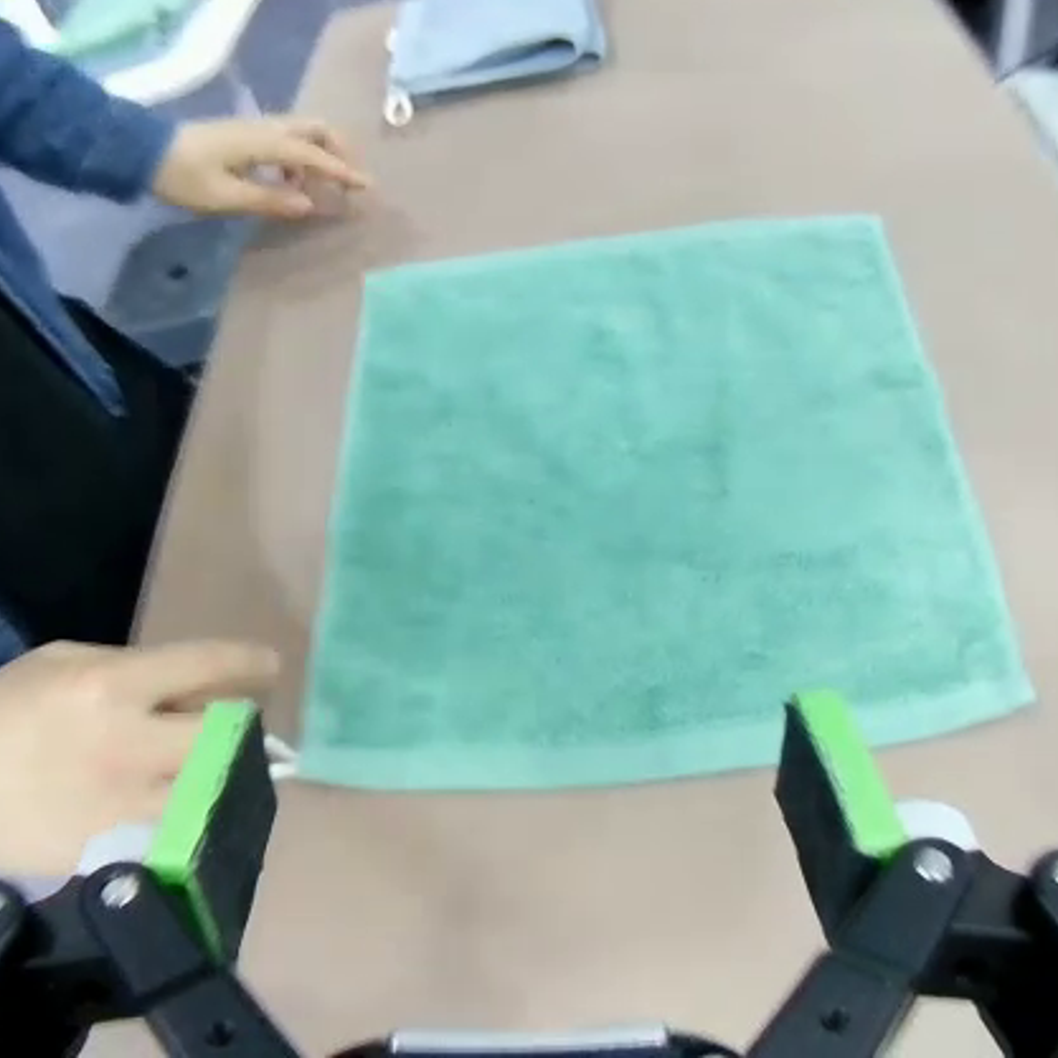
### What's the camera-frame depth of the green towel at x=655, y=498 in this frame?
46.6 centimeters

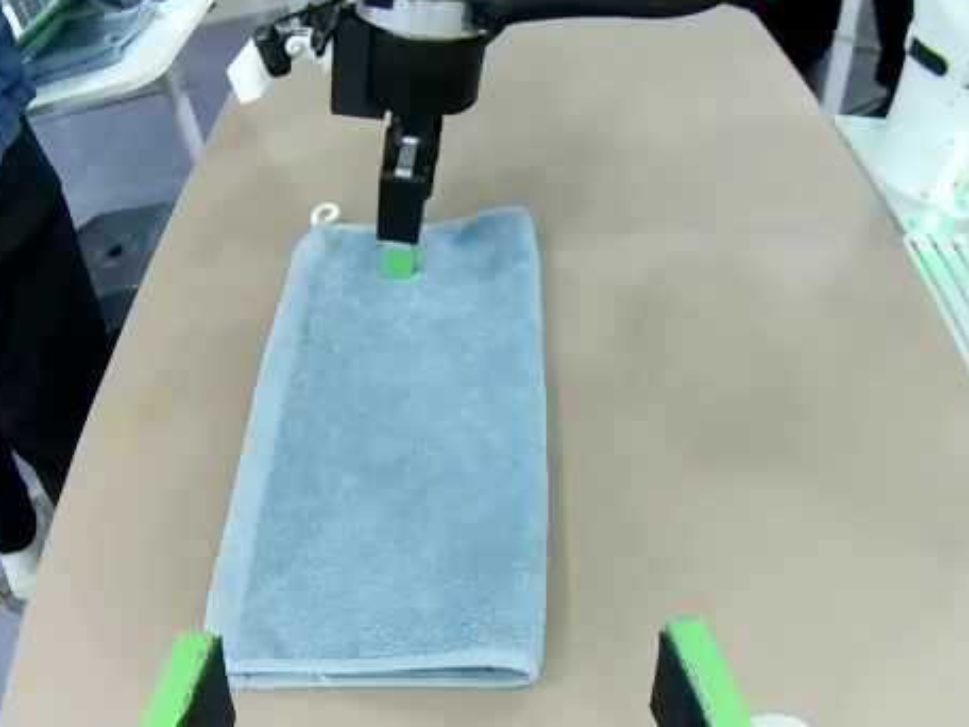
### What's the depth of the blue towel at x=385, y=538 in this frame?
40.9 centimeters

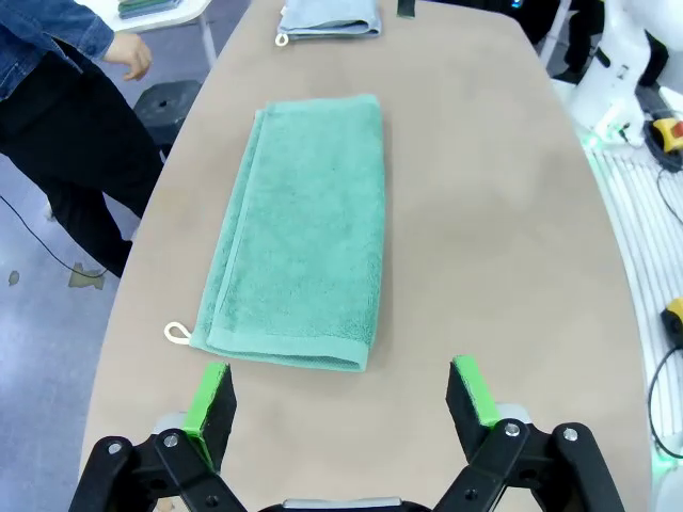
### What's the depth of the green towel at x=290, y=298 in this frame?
37.2 centimeters

